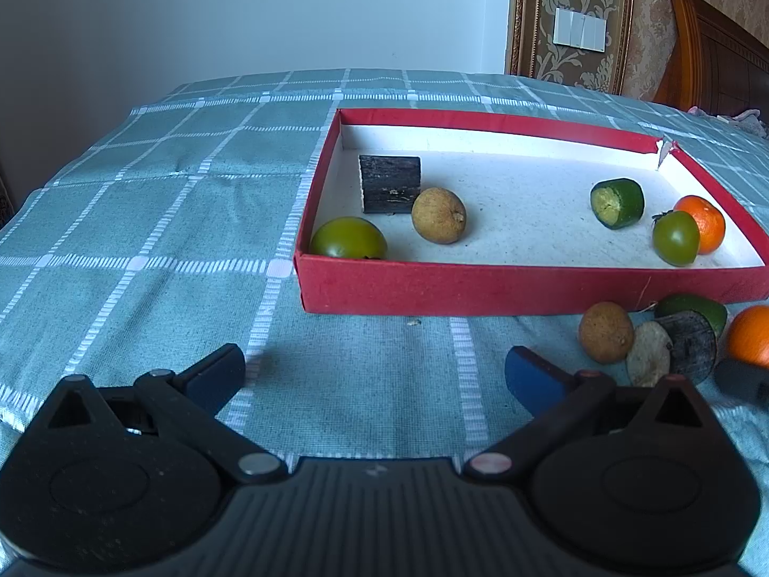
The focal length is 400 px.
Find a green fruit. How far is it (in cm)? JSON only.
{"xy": [344, 237], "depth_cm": 16.8}
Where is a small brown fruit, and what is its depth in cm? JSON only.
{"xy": [438, 216], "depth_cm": 20.1}
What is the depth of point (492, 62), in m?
0.797
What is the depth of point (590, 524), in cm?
4.1
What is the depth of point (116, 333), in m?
0.161
